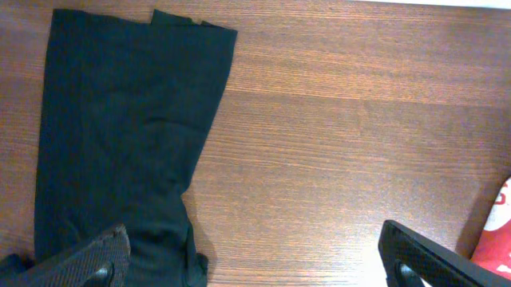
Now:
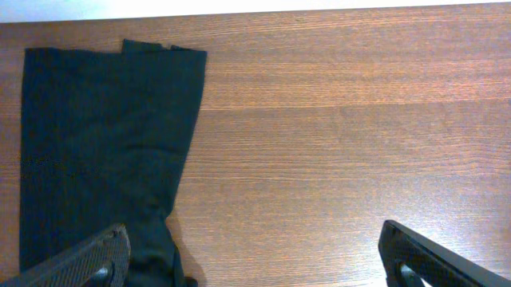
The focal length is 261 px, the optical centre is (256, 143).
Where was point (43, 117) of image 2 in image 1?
[66, 81]
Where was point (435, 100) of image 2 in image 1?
[459, 103]
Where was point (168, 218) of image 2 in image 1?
[184, 194]
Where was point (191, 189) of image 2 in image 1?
[209, 167]
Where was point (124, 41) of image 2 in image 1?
[155, 11]
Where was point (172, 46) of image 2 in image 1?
[203, 22]
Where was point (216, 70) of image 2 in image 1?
[245, 51]
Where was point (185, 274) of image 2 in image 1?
[197, 251]
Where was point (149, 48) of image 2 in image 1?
[179, 21]
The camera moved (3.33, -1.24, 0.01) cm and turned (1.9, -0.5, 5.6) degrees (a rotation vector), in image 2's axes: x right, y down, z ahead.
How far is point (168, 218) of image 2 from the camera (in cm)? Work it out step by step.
Same point in image 1: (184, 194)
Lens distortion: small
Corrected for the turn = (184, 194) rotated by (-1.9, 0.5, -5.6) degrees = (192, 210)
Parallax in x = 192 - 168 = 24 px
Pixels from centre = 192 - 256 = -64 px
Depth = (focal length × move right - pixels from centre × move ahead) / parallax = (261 × 3.33 - (-64) × 0.01) / 24 = (869.13 - (-0.64)) / 24 = 869.77 / 24 = 36.2 cm
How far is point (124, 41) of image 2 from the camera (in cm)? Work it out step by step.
Same point in image 1: (155, 11)
Lens distortion: small
Corrected for the turn = (155, 11) rotated by (-1.9, 0.5, -5.6) degrees = (147, 32)
Parallax in x = 147 - 124 = 23 px
Pixels from centre = 147 - 256 = -109 px
Depth = (focal length × move right - pixels from centre × move ahead) / parallax = (261 × 3.33 - (-109) × 0.01) / 23 = (869.13 - (-1.09)) / 23 = 870.22 / 23 = 37.8 cm
